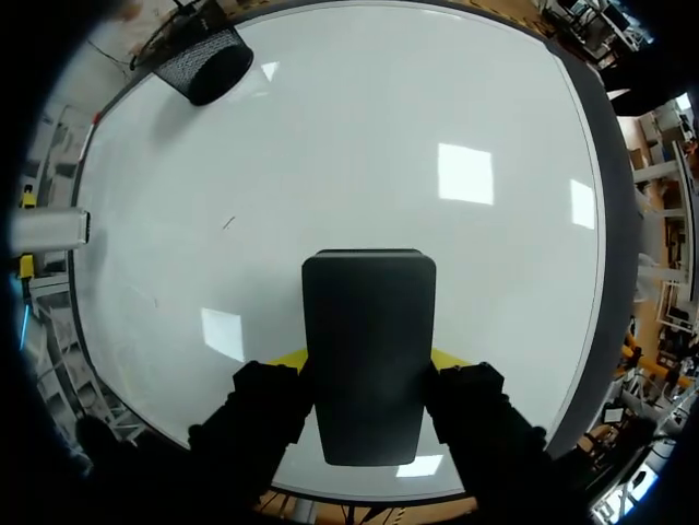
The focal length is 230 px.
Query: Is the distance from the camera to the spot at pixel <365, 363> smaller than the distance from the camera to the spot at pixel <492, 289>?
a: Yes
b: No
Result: a
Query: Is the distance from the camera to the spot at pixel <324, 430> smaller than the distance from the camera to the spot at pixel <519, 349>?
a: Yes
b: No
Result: a
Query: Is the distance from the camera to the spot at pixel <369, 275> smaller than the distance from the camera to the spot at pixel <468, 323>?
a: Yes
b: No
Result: a
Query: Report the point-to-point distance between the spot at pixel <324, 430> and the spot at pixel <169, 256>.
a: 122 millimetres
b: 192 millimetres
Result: b
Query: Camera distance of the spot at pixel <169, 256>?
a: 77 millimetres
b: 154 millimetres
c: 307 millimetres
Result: b
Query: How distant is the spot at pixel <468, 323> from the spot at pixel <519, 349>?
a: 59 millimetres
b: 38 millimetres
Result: a
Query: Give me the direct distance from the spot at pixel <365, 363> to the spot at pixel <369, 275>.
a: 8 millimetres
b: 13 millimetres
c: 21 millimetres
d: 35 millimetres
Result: d
